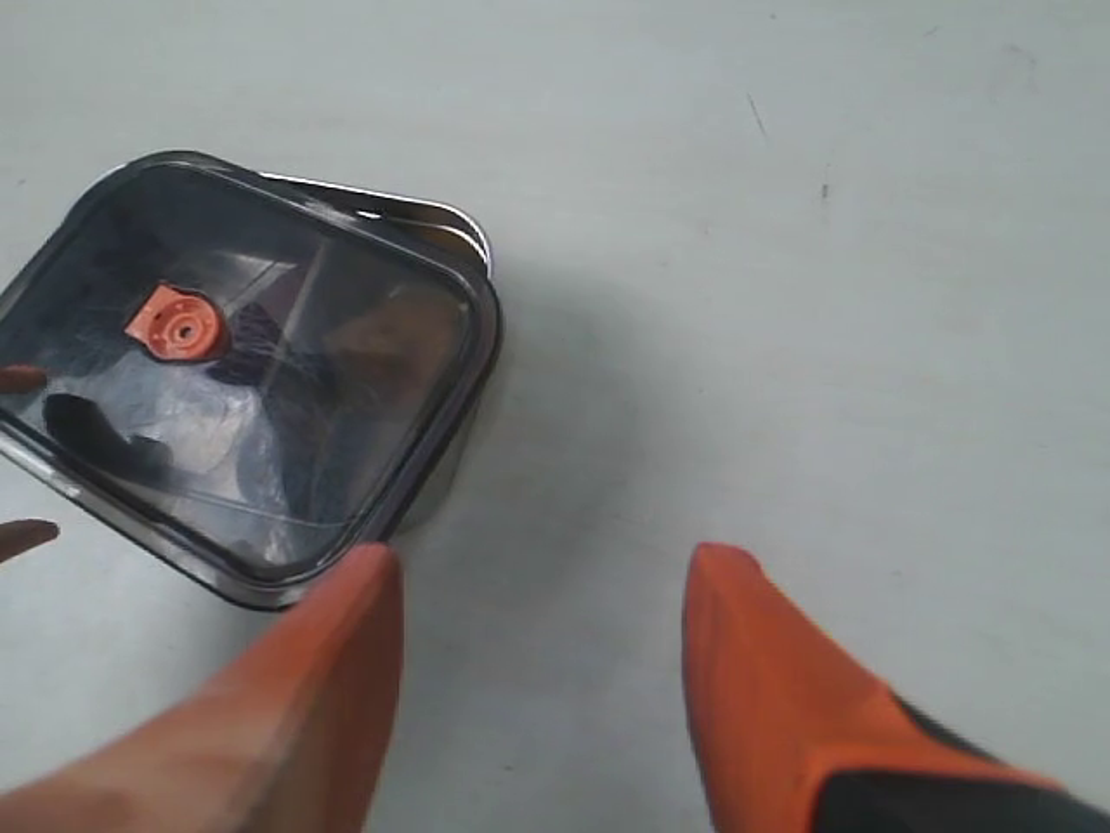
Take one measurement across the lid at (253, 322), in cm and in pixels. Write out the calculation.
Real size ~ 15.8 cm
Edges: (122, 530), (329, 203)
Apparent size = sqrt((329 - 122)**2 + (530 - 203)**2) = 387 px
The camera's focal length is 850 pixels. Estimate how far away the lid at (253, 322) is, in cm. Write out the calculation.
Depth = focal length * real size / apparent size = 850 * 15.8 / 387 = 34.7 cm
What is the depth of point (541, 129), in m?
0.454
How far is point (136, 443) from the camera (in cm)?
35.2
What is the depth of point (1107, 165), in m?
0.388
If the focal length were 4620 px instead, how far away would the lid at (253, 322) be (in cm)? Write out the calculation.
Depth = focal length * real size / apparent size = 4620 * 15.8 / 387 = 188.6 cm
